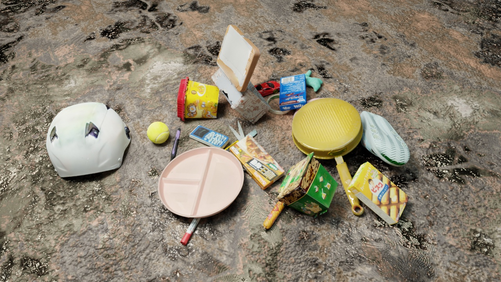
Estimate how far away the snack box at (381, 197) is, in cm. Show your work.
Edge pixels: (355, 174), (402, 213)
True size ≈ 15.2 cm
Apparent size = √((402 - 355)² + (213 - 174)²) = 61 px
Focal length ≈ 360 px
Depth = focal length × true size / apparent size = 360 × 15.2 / 61 = 89.7 cm
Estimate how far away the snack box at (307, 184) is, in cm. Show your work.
Edge pixels: (312, 152), (286, 204)
True size ≈ 14.5 cm
Apparent size = √((312 - 286)² + (204 - 152)²) = 58 px
Depth = focal length × true size / apparent size = 360 × 14.5 / 58 = 90.0 cm
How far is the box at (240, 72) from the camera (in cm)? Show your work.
Edge pixels: (222, 41), (269, 109)
True size ≈ 24.8 cm
Apparent size = √((269 - 222)² + (109 - 41)²) = 83 px
Depth = focal length × true size / apparent size = 360 × 24.8 / 83 = 107.6 cm
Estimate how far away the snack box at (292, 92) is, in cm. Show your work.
Edge pixels: (293, 75), (293, 109)
True size ≈ 11.1 cm
Apparent size = 109 - 75 = 34 px
Depth = focal length × true size / apparent size = 360 × 11.1 / 34 = 117.5 cm
